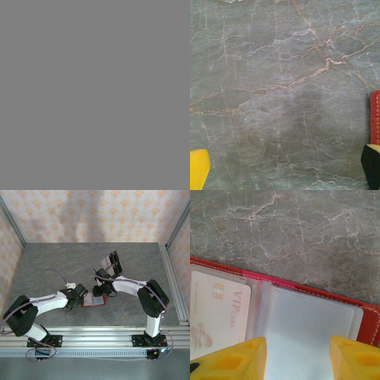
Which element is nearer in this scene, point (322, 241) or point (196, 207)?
point (322, 241)

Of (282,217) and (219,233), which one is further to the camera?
(219,233)

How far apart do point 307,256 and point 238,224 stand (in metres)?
0.057

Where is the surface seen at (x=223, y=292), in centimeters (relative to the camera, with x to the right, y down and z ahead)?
(-4.9, 0.6, 13.3)

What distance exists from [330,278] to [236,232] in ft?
0.249

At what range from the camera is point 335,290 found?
0.104m

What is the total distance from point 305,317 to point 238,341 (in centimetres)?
6.1

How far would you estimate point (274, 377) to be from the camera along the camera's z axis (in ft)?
0.423

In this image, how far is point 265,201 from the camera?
0.110 m

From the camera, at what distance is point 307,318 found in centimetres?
11.2

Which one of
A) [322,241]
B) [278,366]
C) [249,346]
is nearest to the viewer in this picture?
[249,346]

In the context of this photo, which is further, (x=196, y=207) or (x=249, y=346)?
(x=196, y=207)

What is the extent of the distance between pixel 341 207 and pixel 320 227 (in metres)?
0.016

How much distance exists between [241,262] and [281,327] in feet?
0.187

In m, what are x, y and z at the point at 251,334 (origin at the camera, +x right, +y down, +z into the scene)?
(-0.026, 0.038, 0.129)

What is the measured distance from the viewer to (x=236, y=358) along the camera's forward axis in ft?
0.240

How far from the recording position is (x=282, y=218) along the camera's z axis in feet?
0.354

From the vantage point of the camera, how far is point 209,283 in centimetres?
13.7

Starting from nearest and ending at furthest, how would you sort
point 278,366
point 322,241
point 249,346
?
point 249,346 → point 322,241 → point 278,366

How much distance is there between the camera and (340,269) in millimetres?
100

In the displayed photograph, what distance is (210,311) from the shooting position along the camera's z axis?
0.141m

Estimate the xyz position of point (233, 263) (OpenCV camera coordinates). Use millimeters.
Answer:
(-40, -17, 128)
